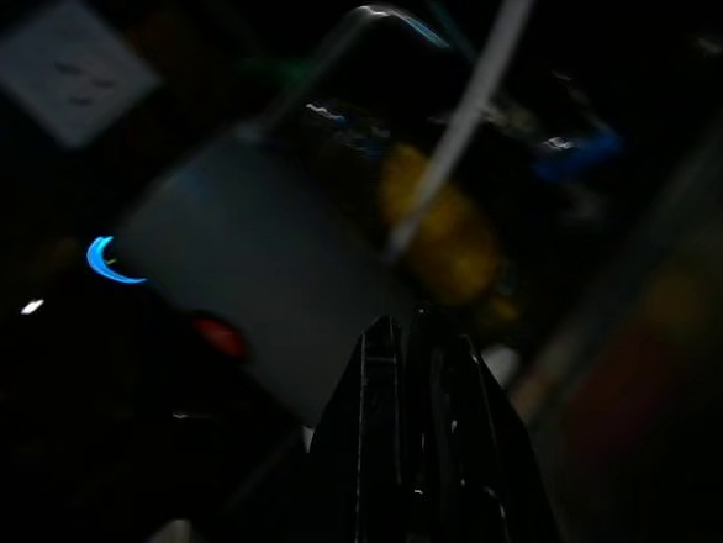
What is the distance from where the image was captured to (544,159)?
389 millimetres

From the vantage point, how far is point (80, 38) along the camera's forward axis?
38.5cm

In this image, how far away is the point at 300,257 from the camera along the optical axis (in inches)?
11.41

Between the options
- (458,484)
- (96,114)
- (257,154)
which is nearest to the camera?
(458,484)

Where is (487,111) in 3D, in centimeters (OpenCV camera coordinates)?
(10.0, -12.7, 39.2)

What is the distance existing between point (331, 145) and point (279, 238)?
0.384 feet

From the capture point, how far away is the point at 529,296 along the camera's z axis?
395 millimetres

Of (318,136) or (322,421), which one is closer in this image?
(322,421)

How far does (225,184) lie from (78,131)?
18.7 cm

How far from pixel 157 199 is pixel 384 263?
144 mm

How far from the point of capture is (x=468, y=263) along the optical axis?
389 mm

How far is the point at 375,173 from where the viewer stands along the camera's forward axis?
0.38m

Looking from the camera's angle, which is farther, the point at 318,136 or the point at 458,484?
the point at 318,136

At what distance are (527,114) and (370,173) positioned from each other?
0.13 metres

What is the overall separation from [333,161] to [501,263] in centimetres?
15.6

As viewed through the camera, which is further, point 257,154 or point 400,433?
point 257,154

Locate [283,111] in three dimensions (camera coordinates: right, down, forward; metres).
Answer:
(-0.044, -0.090, 0.283)

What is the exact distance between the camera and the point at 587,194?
0.40 metres

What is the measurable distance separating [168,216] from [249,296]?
0.06 m

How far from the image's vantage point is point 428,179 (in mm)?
350

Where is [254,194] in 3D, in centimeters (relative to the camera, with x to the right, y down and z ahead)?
(-6.1, -4.4, 28.5)

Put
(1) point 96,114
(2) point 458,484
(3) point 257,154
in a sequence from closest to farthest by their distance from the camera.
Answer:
1. (2) point 458,484
2. (3) point 257,154
3. (1) point 96,114

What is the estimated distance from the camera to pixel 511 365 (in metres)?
0.32
